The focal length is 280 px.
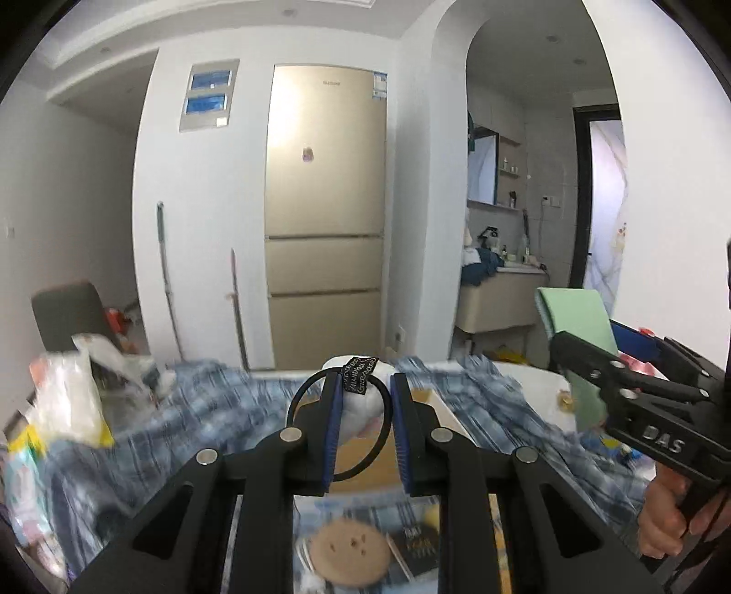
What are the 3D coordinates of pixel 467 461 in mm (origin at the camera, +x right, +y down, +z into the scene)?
(26, 40, 61)

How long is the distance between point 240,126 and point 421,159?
106.5 cm

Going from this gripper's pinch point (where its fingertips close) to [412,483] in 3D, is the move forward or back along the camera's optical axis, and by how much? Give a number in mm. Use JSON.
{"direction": "back", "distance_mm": 69}

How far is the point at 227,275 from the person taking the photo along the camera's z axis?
1529 mm

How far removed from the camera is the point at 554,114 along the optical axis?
1448 millimetres

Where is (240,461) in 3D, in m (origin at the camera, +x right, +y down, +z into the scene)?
(-0.035, 0.043, 0.065)

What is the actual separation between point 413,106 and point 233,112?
1.060m

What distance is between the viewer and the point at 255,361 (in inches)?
68.38

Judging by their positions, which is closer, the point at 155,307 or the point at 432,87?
the point at 432,87

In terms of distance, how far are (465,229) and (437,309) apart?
47.1 cm

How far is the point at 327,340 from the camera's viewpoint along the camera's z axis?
1302mm

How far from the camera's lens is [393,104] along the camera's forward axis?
149.9 cm

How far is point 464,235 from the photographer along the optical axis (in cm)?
142.9

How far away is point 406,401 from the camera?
0.306 ft

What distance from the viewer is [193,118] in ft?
3.780

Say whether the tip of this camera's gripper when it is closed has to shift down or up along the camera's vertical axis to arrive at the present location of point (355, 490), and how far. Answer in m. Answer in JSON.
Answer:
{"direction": "down", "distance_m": 0.189}

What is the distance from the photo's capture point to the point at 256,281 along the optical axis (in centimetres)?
159.2

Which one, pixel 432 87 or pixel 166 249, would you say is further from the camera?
pixel 166 249

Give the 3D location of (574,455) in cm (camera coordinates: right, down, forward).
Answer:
(29.1, 20.5, 26.9)

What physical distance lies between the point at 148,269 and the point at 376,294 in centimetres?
140.6

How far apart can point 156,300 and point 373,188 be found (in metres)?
1.467

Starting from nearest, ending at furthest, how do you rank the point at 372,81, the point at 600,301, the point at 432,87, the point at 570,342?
the point at 570,342 < the point at 600,301 < the point at 372,81 < the point at 432,87

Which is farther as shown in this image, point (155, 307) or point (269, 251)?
point (155, 307)

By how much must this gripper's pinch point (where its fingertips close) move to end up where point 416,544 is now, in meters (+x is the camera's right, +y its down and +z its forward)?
(0.051, 0.200, 0.071)

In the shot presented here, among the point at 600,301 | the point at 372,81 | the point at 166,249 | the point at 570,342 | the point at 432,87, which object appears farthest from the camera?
the point at 166,249

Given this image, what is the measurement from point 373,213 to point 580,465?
114.7 cm

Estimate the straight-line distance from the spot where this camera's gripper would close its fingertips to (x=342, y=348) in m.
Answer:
1.220
